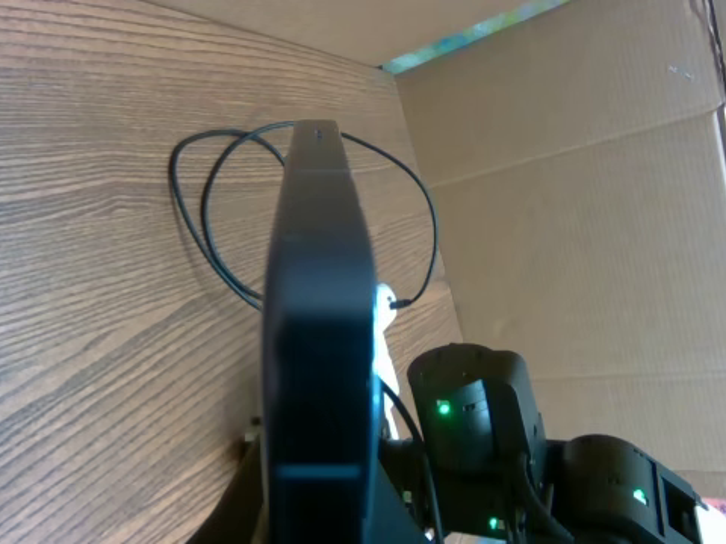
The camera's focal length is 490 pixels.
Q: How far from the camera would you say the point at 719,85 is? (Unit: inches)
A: 27.7 in
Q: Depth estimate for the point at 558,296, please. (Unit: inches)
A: 33.8 in
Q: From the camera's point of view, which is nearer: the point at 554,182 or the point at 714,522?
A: the point at 714,522
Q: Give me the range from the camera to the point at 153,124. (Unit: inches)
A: 15.2 in
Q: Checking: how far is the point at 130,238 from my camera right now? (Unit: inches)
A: 13.7 in
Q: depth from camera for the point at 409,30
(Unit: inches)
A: 27.6 in
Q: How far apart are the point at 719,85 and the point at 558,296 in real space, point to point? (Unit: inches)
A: 14.4 in
